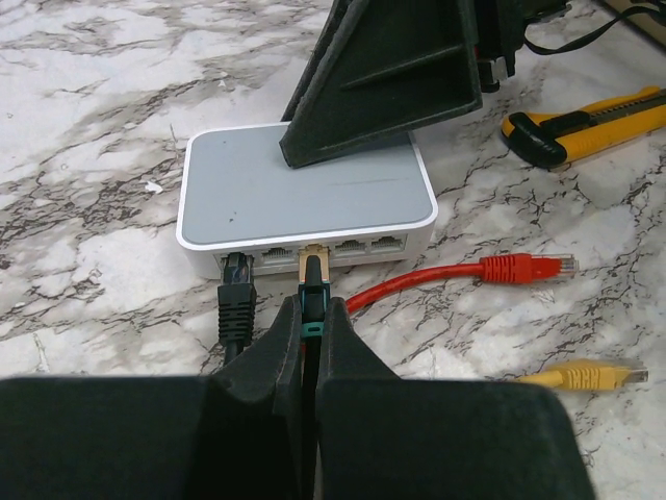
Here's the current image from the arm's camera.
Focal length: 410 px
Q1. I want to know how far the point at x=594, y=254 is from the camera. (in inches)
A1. 8.1 inches

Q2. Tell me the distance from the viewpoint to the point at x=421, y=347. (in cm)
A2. 17.0 centimeters

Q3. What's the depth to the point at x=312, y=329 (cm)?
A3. 12.6 centimeters

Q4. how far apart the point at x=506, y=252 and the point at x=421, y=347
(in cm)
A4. 6.9 centimeters

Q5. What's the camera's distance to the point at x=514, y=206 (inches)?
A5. 8.5 inches

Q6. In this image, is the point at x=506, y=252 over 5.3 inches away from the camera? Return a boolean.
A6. true

